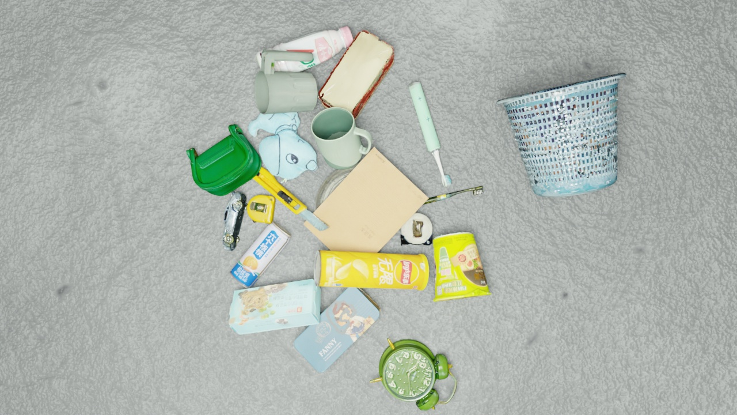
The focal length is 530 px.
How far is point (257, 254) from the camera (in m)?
1.034
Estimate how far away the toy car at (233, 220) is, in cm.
106.8
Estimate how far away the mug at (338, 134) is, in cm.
103.0
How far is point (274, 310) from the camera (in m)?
1.000
